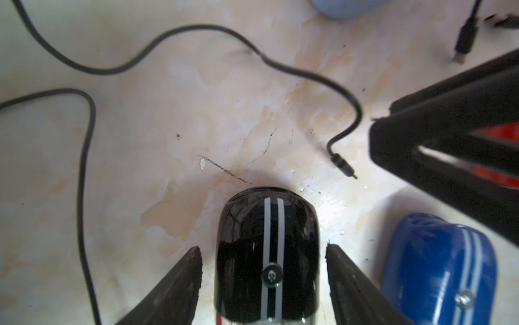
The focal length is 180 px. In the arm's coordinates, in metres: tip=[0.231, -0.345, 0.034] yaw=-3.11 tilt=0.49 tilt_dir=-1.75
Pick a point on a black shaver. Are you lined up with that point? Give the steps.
Black shaver: pixel (267, 262)
Going straight down, the gripper lands at: (261, 259)
Gap right in the picture ≈ 0.001 m
Gap up in the picture ≈ 0.004 m
Picture right, in the arm's axes = (cos(yaw), sin(yaw)) = (cos(-3.11), sin(-3.11)) = (-1.000, -0.032)
Picture up, in the arm's axes = (-sin(yaw), cos(yaw)) = (0.032, -1.000)
Move = gap right × picture right + gap up × picture up = 0.001 × (-1.000, -0.032) + 0.004 × (0.032, -1.000) = (-0.001, -0.004) m
New position = tip + move = (0.231, -0.345) + (-0.001, -0.004) = (0.230, -0.349) m
Distance to move = √((-0.001)² + (-0.004)²) = 0.004 m
Lined up (within 0.02 m)? 0.004 < 0.02, so yes
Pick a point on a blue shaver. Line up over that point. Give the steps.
Blue shaver: pixel (438, 270)
Going straight down, the gripper lands at: (261, 259)
Gap right in the picture ≈ 0.096 m
Gap up in the picture ≈ -0.008 m
Picture right, in the arm's axes = (cos(yaw), sin(yaw)) = (cos(-3.11), sin(-3.11)) = (-1.000, -0.032)
Picture up, in the arm's axes = (-sin(yaw), cos(yaw)) = (0.032, -1.000)
Move = gap right × picture right + gap up × picture up = 0.096 × (-1.000, -0.032) + (-0.008) × (0.032, -1.000) = (-0.096, 0.005) m
New position = tip + move = (0.231, -0.345) + (-0.096, 0.005) = (0.135, -0.340) m
Distance to move = √((-0.096)² + 0.005²) = 0.096 m
Lined up before the move (within 0.02 m)? 0.096 ≥ 0.02, so no
